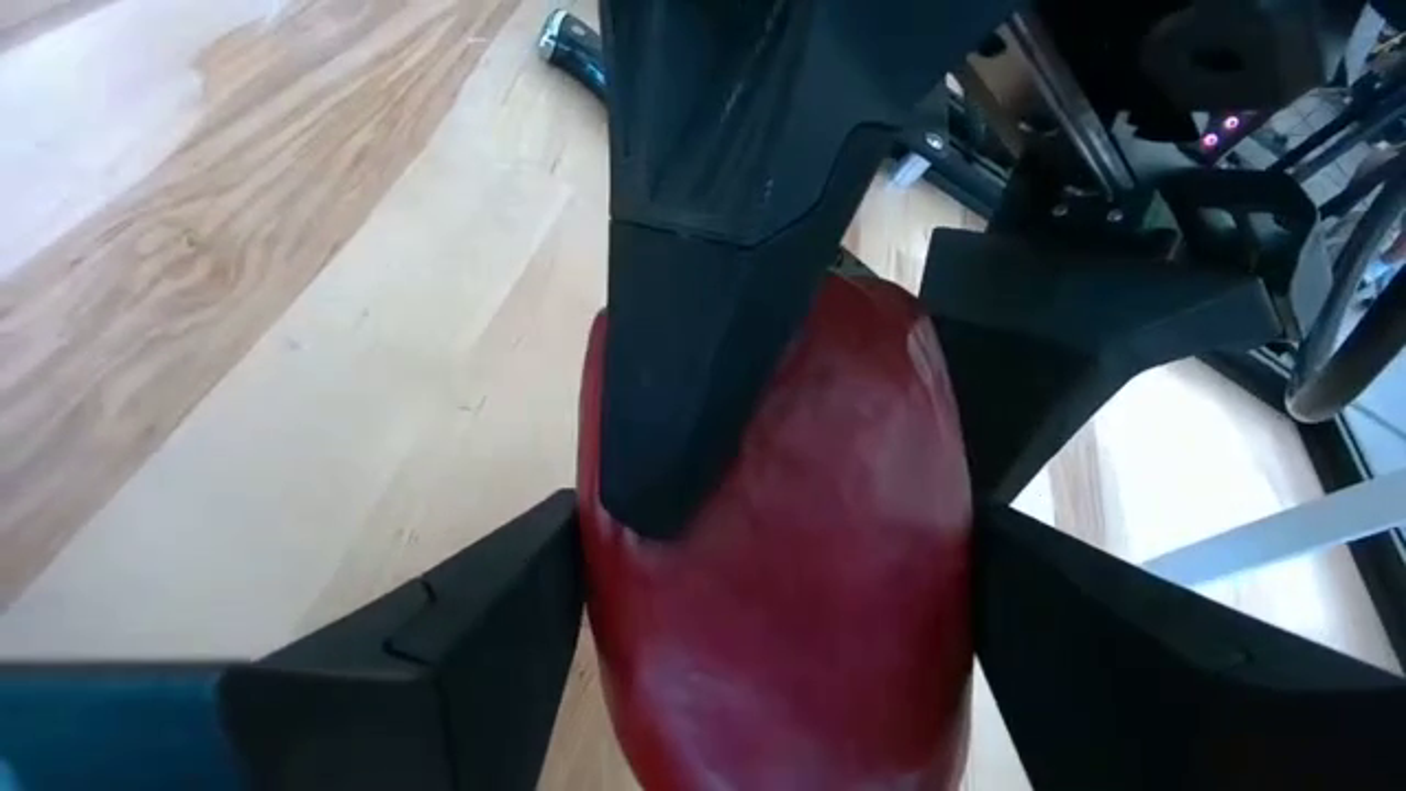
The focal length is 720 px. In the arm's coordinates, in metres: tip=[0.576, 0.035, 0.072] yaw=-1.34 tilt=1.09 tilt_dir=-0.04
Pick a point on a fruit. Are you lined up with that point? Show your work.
Fruit: pixel (783, 528)
Spot straight below the gripper: (773, 521)
Gap right in the image ~ -0.011 m
Gap up in the image ~ -0.013 m
Image right, in the arm's axes = (cos(yaw), sin(yaw)) = (cos(-1.34), sin(-1.34)) = (0.229, -0.973)
Image up, in the arm's axes = (-sin(yaw), cos(yaw)) = (0.973, 0.229)
Move = gap right * image right + gap up * image up = -0.011 * (0.229, -0.973) + (-0.013) * (0.973, 0.229) = (-0.015, 0.008) m
Target = tip + move = (0.576, 0.035) + (-0.015, 0.008) = (0.561, 0.043) m
Length of the move = sqrt((-0.015)**2 + 0.008**2) = 0.017 m
Lined up (within 0.02 m)? 0.017 < 0.02, so yes
